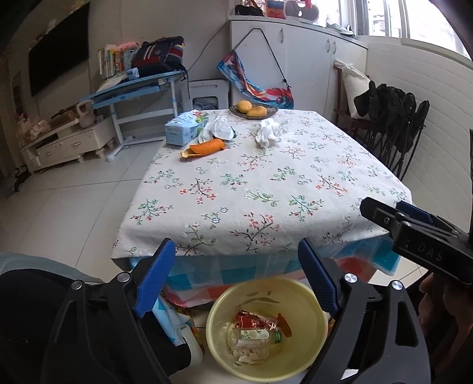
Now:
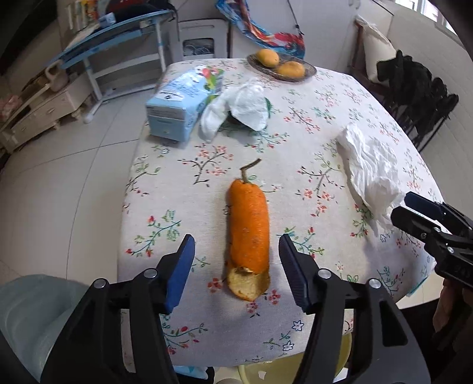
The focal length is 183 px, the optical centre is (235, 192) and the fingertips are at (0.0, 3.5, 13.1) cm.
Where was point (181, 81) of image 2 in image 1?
[183, 117]
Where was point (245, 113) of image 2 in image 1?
[221, 134]
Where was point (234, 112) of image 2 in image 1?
[215, 134]
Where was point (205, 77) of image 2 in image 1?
[196, 116]
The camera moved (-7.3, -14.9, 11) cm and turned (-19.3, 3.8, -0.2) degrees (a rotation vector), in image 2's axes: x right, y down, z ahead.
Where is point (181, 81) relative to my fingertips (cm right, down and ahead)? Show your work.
Match in image 1: (183, 117)
Lens distortion: significant, but it mostly cancels in the depth
Corrected for the turn = (183, 117) rotated by (19.3, -3.8, 0.2) degrees = (156, 26)
Disparity in y = 26 - 81 = -55 px
Pixels from centre = 26 - 192 = -166 px
Depth = (focal length · move down - pixels from centre · move ahead) / disparity = (183 · (-14.9) - (-166) · 11) / (-55) = (-2726.7 - (-1826)) / (-55) = -900.7 / (-55) = 16.4 cm
Right of the camera ≈ -5.8 cm
Down from the camera ≈ -11.9 cm
From the fingertips = (right, down, depth) - fingertips = (-5.8, -11.9, 16.4) - (0.0, 3.5, 13.1) = (-5.8, -15.4, 3.3) cm
Between the fingers? no
